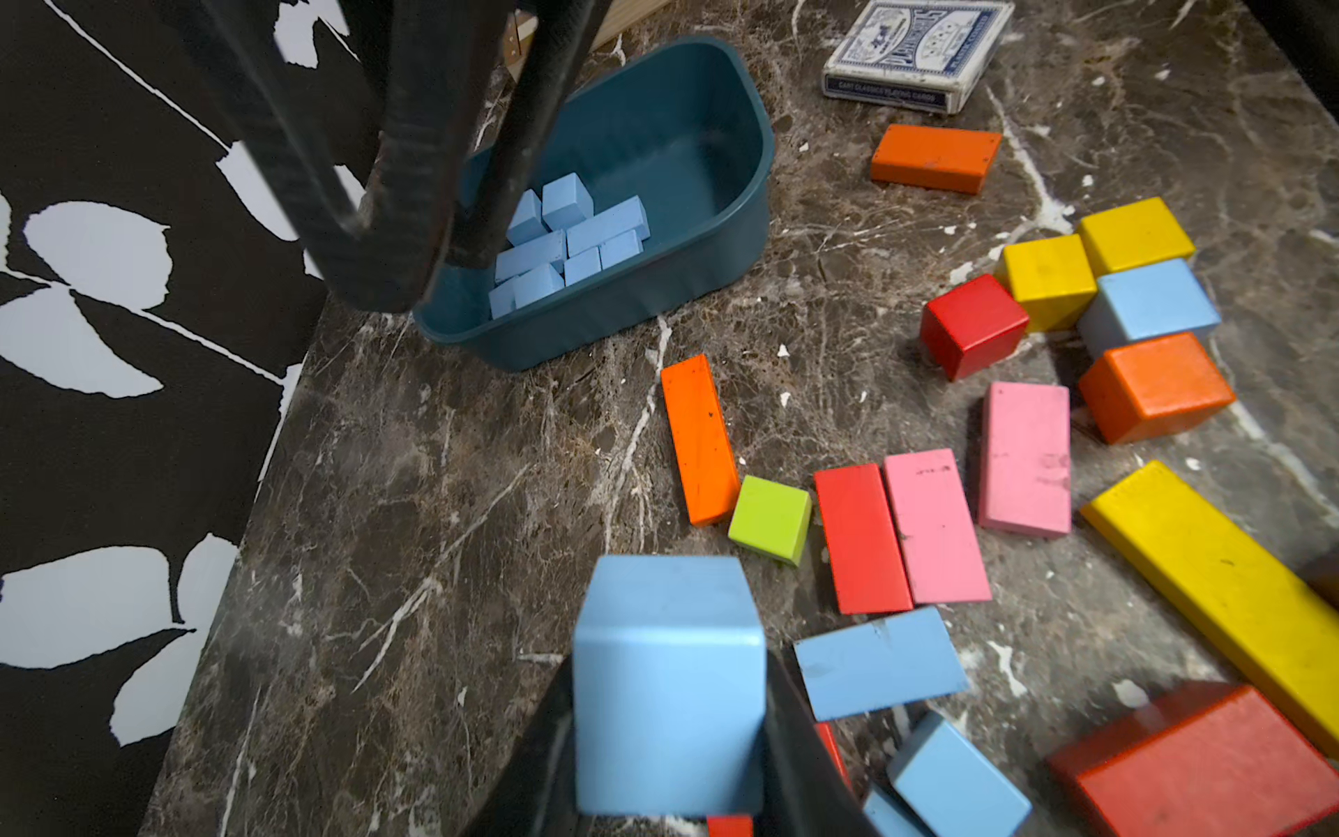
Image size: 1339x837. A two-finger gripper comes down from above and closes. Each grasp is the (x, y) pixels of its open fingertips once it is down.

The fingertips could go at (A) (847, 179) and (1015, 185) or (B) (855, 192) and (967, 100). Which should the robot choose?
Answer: A

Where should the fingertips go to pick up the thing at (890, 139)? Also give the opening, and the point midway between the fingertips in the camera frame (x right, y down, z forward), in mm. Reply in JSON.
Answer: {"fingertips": [[870, 148], [1008, 169]], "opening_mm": 77, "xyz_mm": [166, -138, 281]}

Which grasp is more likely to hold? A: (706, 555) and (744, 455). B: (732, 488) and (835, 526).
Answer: B

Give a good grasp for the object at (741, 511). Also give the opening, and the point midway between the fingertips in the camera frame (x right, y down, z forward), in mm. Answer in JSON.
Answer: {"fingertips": [[725, 510], [831, 543]], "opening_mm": 53, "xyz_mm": [58, 56, 233]}

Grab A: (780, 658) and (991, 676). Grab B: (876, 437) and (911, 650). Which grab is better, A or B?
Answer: A

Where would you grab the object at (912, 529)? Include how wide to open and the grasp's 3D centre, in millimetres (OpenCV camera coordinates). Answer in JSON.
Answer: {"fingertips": [[818, 463], [984, 623]], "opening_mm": 90, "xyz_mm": [108, 56, 216]}

